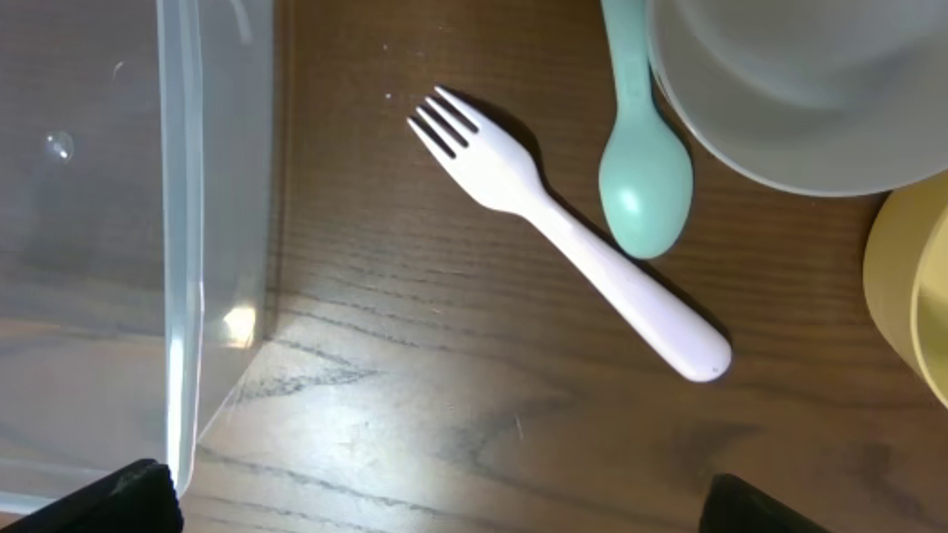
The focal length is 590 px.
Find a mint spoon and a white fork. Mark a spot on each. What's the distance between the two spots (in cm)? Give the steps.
Mint spoon: pixel (646, 170), depth: about 21.2 cm
White fork: pixel (491, 167), depth: about 21.5 cm
Offset in the image plane: about 5.6 cm
Depth offset = 21.5 - 21.2 = 0.3 cm
Distance = sqrt(offset in the image plane^2 + depth offset^2) = sqrt(5.6^2 + 0.3^2) = 5.6 cm
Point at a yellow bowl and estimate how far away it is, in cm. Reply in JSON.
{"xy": [932, 223], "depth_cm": 17.8}
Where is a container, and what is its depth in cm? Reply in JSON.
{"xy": [64, 105], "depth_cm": 22.9}
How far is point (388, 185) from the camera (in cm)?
23.0
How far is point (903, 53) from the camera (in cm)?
20.0
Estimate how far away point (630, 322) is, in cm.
23.5
